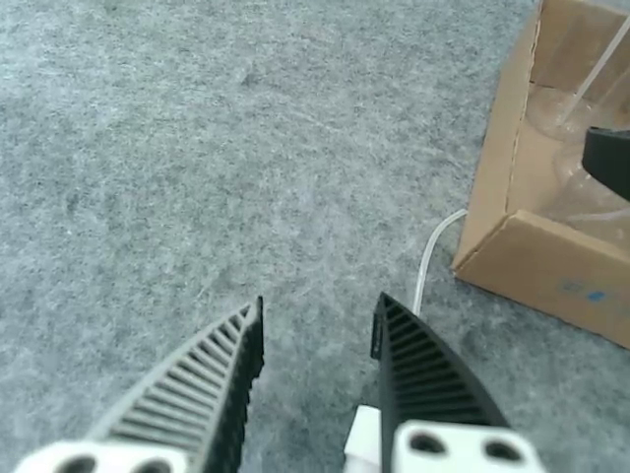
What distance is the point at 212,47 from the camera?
23.6 centimetres

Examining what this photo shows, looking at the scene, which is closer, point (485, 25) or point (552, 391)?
point (552, 391)

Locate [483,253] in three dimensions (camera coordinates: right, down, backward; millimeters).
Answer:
(64, 5, -165)

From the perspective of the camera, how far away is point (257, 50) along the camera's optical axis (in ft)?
0.780

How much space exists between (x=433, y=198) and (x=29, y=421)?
0.182 m

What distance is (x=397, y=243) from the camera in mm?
192

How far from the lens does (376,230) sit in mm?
194

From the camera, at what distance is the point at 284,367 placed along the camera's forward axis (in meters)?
0.170

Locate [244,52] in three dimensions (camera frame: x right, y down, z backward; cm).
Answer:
(-3.6, -10.0, -23.6)

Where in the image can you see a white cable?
(428, 256)

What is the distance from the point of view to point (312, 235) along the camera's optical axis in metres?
0.191

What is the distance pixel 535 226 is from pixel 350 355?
81 millimetres

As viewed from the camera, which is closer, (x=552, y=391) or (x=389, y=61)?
(x=552, y=391)

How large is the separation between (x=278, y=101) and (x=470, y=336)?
0.142 metres

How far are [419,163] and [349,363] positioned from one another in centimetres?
10.0

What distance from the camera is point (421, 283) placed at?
0.185 metres

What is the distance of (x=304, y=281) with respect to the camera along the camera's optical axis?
18.3 cm
